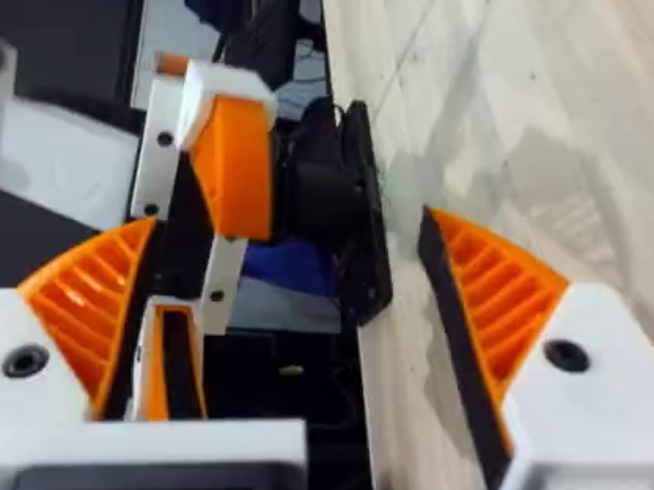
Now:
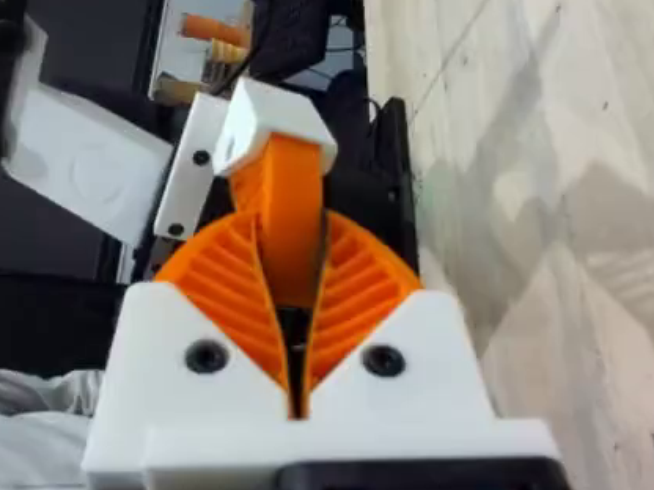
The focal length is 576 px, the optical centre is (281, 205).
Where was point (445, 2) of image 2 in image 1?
[396, 8]
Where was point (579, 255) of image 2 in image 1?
[523, 210]
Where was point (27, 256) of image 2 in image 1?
hidden
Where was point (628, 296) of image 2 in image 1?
[566, 235]
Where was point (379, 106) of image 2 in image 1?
[343, 110]
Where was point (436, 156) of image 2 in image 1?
[396, 147]
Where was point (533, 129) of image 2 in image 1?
[477, 108]
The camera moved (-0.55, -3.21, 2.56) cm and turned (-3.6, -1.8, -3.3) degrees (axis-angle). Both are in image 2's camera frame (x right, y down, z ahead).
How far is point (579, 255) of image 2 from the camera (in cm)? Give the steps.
Same point in image 1: (523, 210)
Lens distortion: small
With the camera's turn undone = (523, 210) rotated by (3.6, 1.8, 3.3) degrees = (545, 188)
Parallax in y = 188 - 255 = -67 px
Pixels from centre = 188 - 205 = -17 px
Depth = (focal length · move down - pixels from centre · move ahead) / parallax = (576 · (-3.21) - (-17) · 2.56) / (-67) = (-1848.96 - (-43.52)) / (-67) = -1805.44 / (-67) = 26.9 cm
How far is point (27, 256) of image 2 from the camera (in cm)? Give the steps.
Same point in image 1: hidden, so can't triangulate
Depth by eye ≈ 195.7 cm
